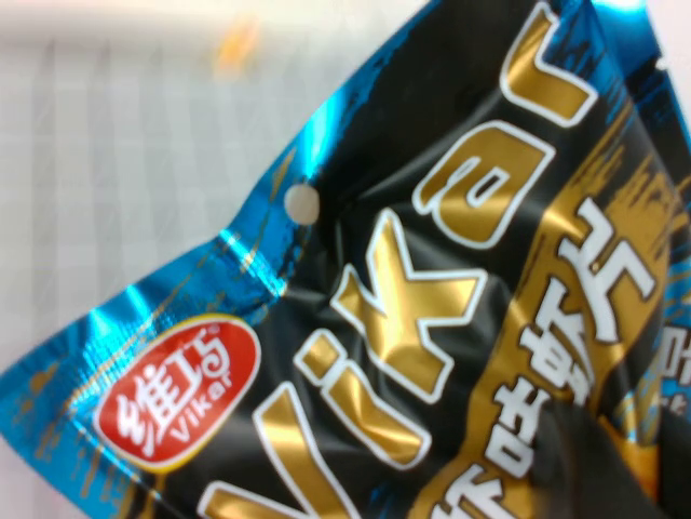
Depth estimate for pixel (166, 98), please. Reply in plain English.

The distance between the lens and pixel (166, 98) is 0.524 metres.

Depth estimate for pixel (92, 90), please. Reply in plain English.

The distance between the lens and pixel (92, 90) is 0.499 metres.

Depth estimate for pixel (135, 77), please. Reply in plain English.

The distance between the lens and pixel (135, 77) is 0.513 metres.

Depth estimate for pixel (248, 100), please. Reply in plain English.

The distance between the lens and pixel (248, 100) is 0.558 metres.

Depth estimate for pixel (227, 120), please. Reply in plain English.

The distance between the lens and pixel (227, 120) is 0.546 metres.

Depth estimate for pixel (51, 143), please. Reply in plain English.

The distance between the lens and pixel (51, 143) is 0.483 metres.

